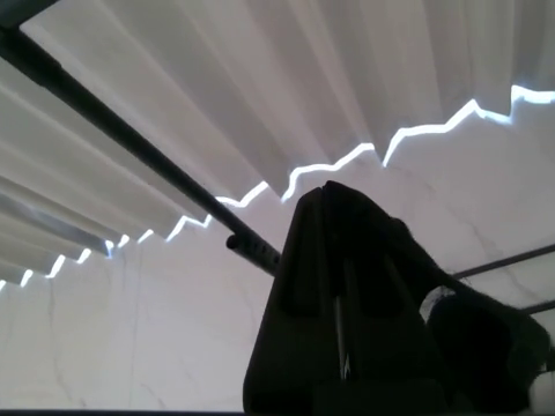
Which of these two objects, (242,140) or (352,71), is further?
(242,140)

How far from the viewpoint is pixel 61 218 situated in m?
1.57

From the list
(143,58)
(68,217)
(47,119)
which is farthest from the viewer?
(68,217)

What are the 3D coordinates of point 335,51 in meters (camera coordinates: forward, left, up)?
(1.010, -0.159, 0.425)

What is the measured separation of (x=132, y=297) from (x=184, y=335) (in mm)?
328

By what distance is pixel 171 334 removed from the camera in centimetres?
142.2

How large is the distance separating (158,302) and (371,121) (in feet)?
3.48

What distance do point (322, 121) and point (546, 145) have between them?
713mm

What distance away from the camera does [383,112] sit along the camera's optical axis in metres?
1.24

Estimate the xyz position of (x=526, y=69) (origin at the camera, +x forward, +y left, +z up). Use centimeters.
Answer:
(113.3, -77.9, 43.3)

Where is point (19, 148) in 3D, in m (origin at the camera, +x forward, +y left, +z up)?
(1.179, 0.790, 0.183)

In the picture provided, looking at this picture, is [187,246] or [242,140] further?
[187,246]

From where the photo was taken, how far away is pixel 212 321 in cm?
137.0

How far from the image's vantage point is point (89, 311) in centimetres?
164.3

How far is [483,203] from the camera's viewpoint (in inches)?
45.36

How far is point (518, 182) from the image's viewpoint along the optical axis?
113.3 centimetres

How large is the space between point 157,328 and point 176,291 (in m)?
0.15

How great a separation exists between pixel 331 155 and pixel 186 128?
1.764 feet

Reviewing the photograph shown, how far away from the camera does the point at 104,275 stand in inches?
66.59

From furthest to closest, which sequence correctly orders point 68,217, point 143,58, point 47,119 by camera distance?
point 68,217 → point 47,119 → point 143,58

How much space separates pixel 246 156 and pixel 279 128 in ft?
0.54

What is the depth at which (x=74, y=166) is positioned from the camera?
1286 mm
